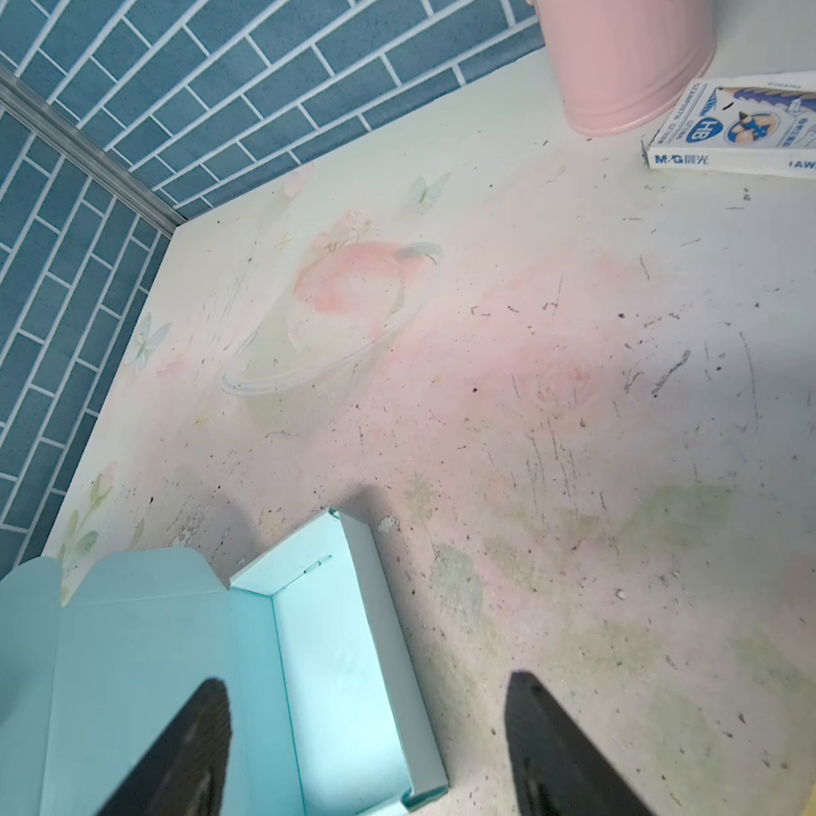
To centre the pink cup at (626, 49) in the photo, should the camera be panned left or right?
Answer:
right
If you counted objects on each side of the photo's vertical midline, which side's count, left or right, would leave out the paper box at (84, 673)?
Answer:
right
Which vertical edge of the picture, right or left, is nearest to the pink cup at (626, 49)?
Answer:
right
